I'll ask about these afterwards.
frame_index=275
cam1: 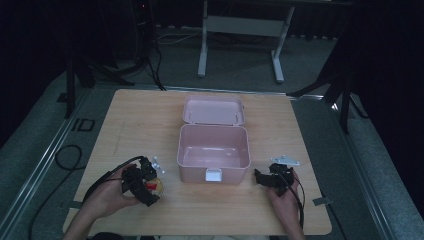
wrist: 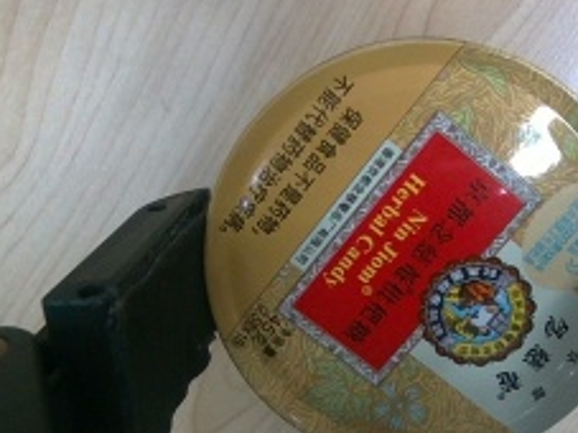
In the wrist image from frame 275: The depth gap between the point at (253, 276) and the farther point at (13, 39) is 0.091 meters.
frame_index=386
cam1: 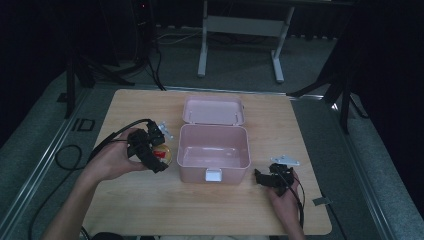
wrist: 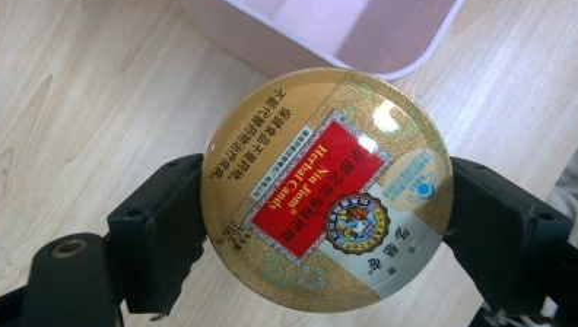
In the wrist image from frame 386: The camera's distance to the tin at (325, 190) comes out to 0.085 meters.
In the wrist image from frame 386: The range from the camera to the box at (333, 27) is 0.253 meters.
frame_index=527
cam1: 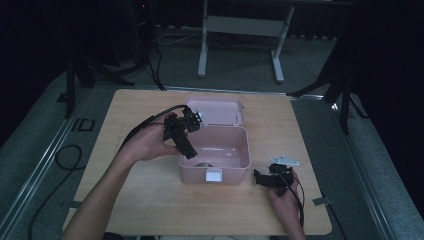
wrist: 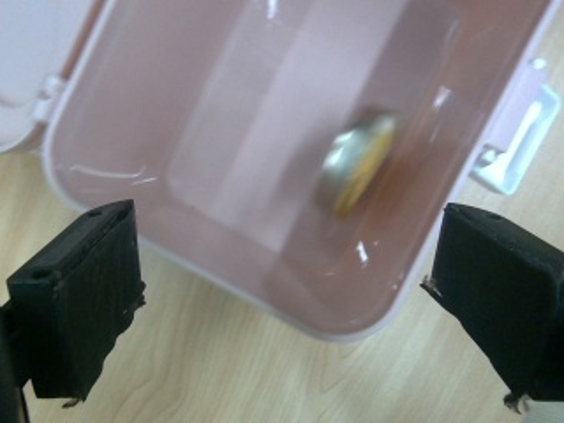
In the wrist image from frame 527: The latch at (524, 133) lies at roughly 0.157 meters from the camera.
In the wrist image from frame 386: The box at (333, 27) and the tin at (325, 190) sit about 0.207 meters from each other.
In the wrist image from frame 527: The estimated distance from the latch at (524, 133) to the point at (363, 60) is 0.138 meters.
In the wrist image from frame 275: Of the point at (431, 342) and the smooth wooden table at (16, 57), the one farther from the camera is the smooth wooden table at (16, 57).
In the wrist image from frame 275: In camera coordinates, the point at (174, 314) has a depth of 0.083 meters.
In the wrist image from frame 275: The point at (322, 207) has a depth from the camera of 0.084 meters.
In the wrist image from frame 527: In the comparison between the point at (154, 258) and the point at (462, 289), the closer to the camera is the point at (462, 289).
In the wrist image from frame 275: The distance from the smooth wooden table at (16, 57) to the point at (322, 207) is 0.138 meters.
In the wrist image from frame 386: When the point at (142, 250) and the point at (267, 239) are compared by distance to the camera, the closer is the point at (142, 250).
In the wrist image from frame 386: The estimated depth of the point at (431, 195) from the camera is 0.086 meters.
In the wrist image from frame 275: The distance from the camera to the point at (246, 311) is 0.090 meters.
